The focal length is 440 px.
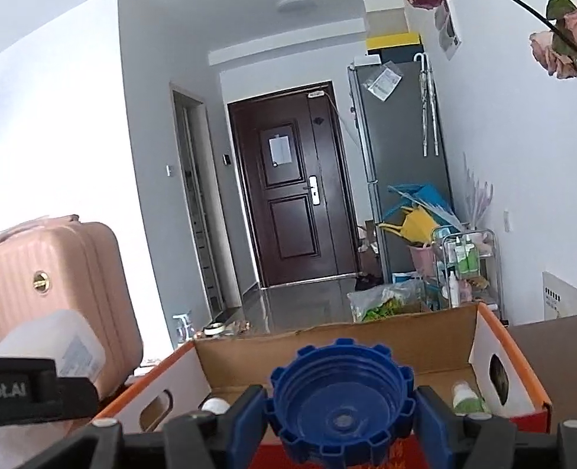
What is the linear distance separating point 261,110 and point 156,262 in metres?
2.530

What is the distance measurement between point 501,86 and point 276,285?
12.402 feet

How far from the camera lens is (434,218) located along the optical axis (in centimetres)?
237.9

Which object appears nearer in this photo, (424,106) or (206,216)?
(424,106)

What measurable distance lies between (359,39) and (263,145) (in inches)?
61.64

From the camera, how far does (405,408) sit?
0.119 meters

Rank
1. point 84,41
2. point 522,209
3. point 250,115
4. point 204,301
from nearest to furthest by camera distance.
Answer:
point 522,209
point 84,41
point 204,301
point 250,115

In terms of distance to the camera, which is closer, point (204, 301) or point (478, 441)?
point (478, 441)

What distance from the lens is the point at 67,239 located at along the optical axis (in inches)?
19.00

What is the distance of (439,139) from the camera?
2.821 meters

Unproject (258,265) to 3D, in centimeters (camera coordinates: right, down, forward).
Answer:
(-34.3, 34.9, 495.1)

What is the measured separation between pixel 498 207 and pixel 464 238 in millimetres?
211

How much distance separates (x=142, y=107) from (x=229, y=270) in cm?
180.5

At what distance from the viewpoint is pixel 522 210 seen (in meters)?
1.445

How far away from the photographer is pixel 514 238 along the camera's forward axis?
63.04 inches

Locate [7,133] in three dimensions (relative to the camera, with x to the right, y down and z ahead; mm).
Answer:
(-2206, -847, 2872)

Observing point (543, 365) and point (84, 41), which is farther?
point (84, 41)

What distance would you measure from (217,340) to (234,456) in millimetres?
402

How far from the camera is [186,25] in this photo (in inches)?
143.53

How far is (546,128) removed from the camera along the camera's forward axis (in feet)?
3.651

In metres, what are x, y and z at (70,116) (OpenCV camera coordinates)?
(-1.533, -0.859, 2.746)

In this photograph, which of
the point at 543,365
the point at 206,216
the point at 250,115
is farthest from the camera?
the point at 250,115

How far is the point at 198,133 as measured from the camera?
13.671 ft
